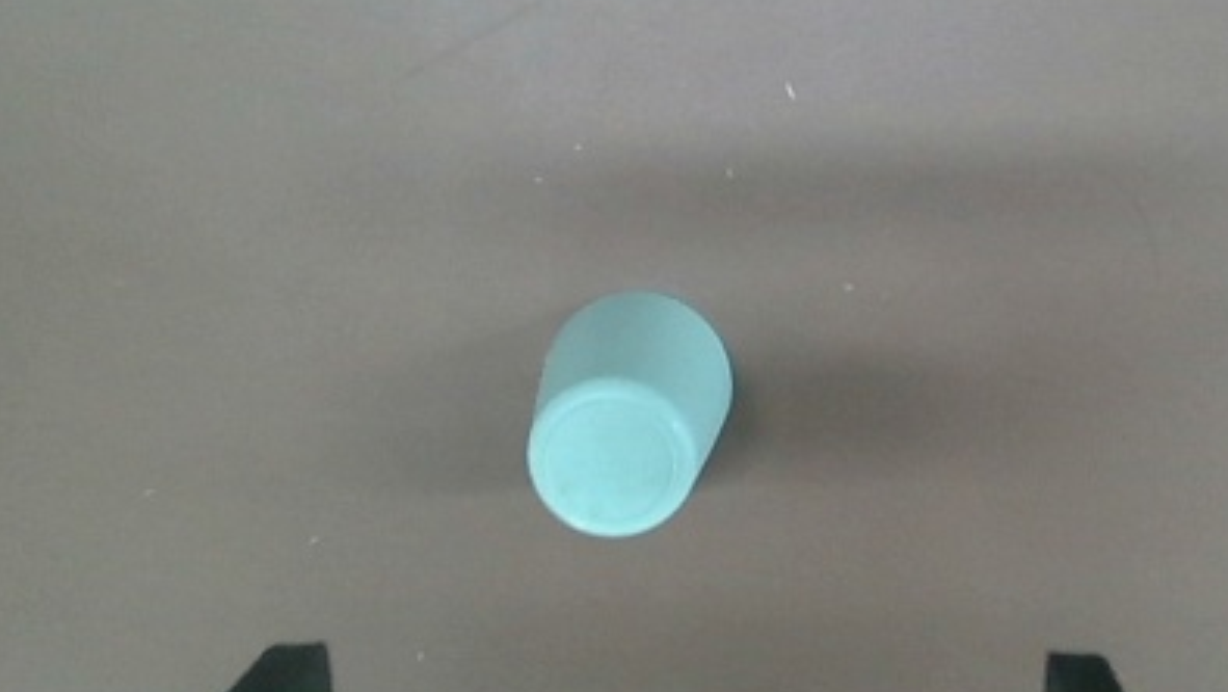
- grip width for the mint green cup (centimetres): 6.3
